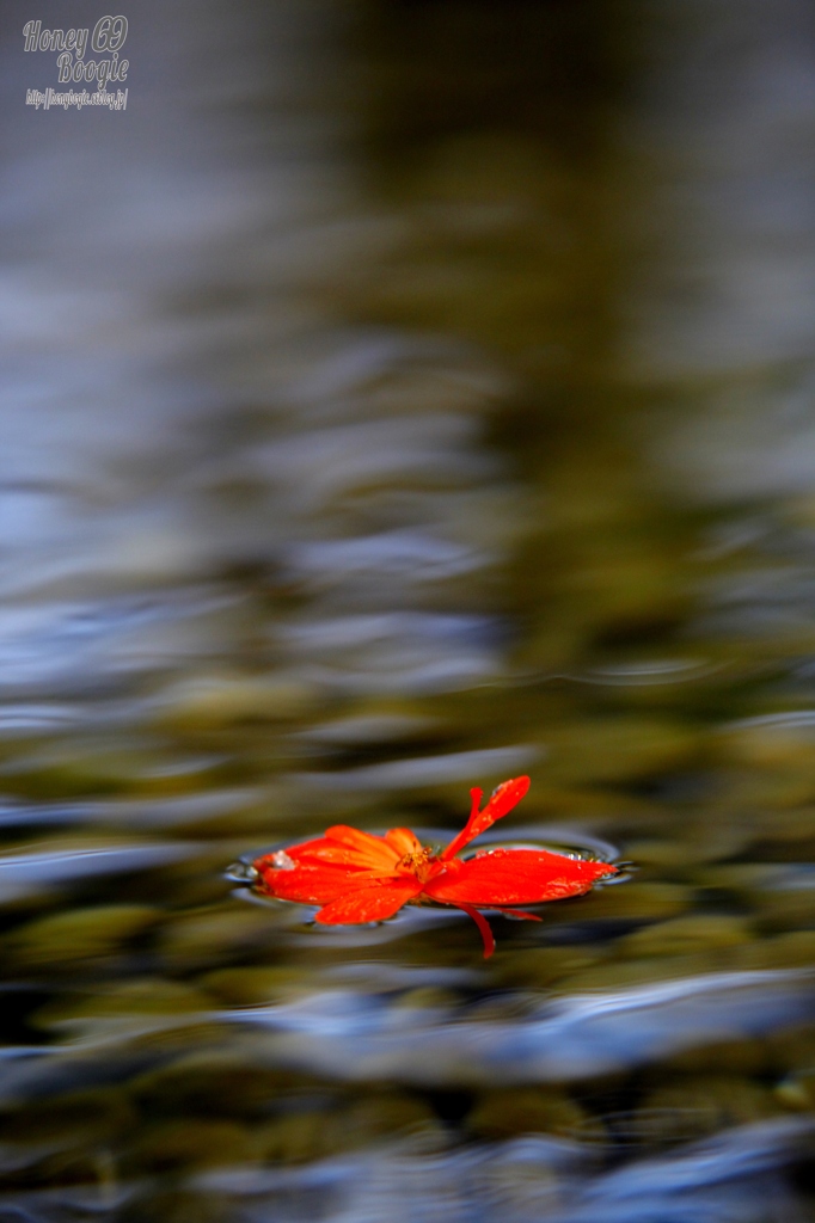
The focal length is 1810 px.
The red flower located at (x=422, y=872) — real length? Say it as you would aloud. six centimetres
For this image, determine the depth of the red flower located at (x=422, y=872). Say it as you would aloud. thirty-one centimetres
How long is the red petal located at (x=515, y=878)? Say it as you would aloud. three centimetres
